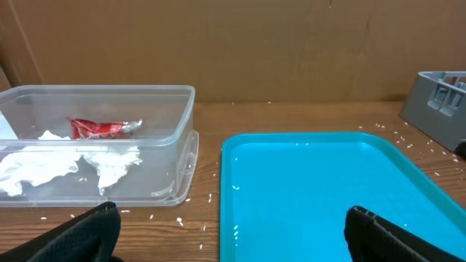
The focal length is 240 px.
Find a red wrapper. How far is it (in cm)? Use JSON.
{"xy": [88, 129], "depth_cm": 40.7}
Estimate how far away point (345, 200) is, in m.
0.32
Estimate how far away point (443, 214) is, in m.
0.30
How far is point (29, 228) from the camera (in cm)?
28.2
